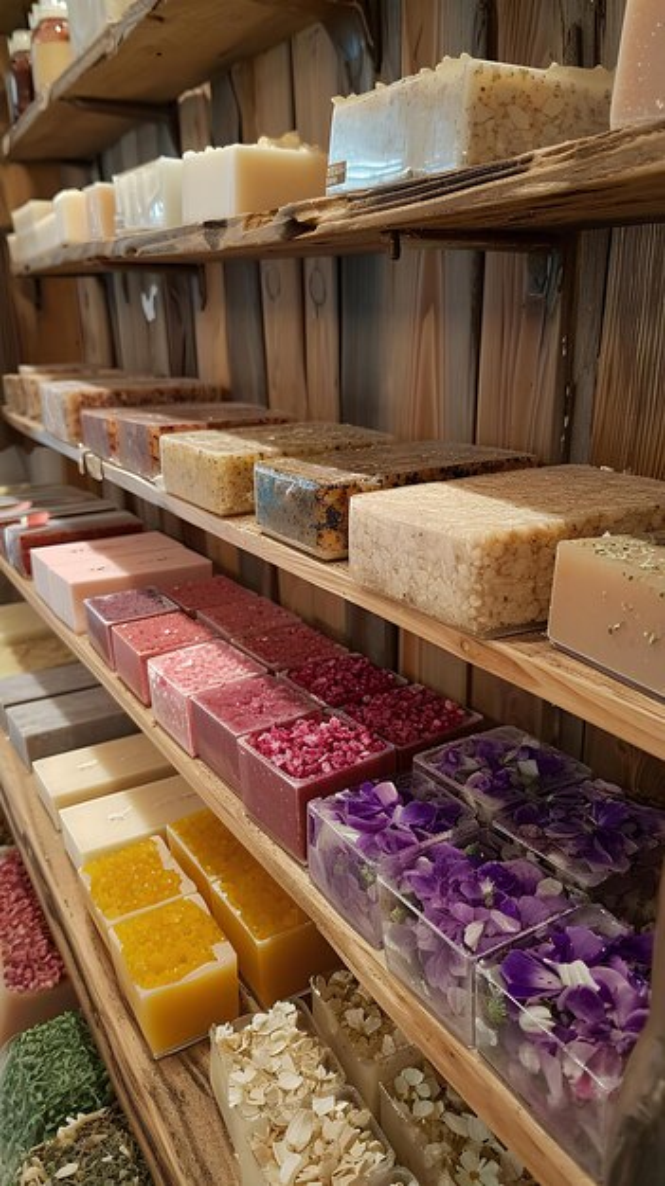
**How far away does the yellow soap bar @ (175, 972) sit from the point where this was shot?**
71.2 centimetres

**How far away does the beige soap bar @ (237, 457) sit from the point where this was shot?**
67.6 centimetres

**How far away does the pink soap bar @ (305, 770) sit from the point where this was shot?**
64.7 centimetres

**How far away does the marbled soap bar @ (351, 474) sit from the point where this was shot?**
60.3 centimetres

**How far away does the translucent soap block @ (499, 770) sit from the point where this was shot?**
63.4 centimetres

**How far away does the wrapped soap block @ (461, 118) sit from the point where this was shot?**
50.5 centimetres

